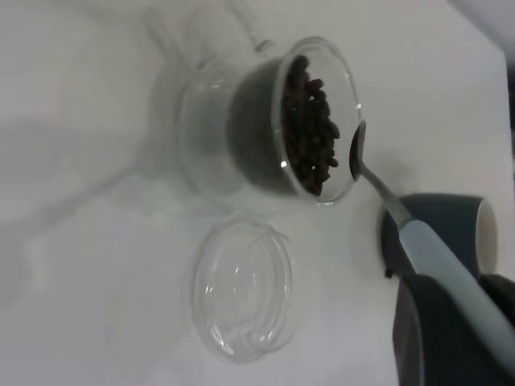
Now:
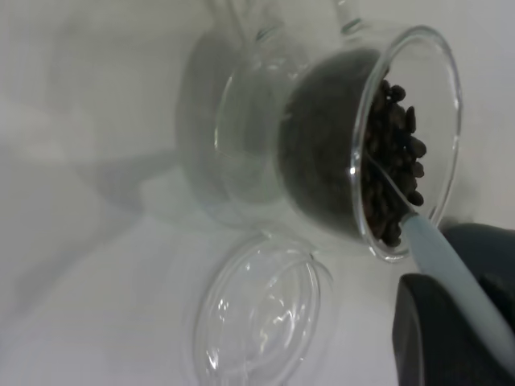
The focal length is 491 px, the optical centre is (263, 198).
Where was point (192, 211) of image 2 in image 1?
[174, 202]
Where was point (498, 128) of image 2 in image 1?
[418, 114]
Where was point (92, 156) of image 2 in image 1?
[93, 167]
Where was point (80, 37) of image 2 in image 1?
[72, 83]
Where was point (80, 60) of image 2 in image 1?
[75, 99]
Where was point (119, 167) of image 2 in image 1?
[114, 173]
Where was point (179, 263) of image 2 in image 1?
[171, 244]
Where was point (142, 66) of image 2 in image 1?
[118, 98]
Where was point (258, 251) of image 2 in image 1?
[232, 231]
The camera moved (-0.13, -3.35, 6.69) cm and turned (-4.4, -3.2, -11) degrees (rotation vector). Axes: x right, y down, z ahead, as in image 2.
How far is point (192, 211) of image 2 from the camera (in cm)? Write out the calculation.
In image 1: (174, 202)
Lens distortion: small
Corrected for the turn = (174, 202) rotated by (4.4, 3.2, 11) degrees = (206, 150)
Shift in y = 150 - 211 = -61 px
Pixels from centre = 150 - 198 = -48 px
Depth = (focal length * move down - pixels from centre * move ahead) / shift = (491 * (-3.35) - (-48) * 6.69) / (-61) = (-1644.85 - (-321.12)) / (-61) = -1323.73 / (-61) = 21.7 cm
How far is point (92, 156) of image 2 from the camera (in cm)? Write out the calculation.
In image 1: (93, 167)
Lens distortion: small
Corrected for the turn = (93, 167) rotated by (4.4, 3.2, 11) degrees = (134, 101)
Shift in y = 101 - 156 = -55 px
Pixels from centre = 101 - 198 = -97 px
Depth = (focal length * move down - pixels from centre * move ahead) / shift = (491 * (-3.35) - (-97) * 6.69) / (-55) = (-1644.85 - (-648.93)) / (-55) = -995.92 / (-55) = 18.1 cm
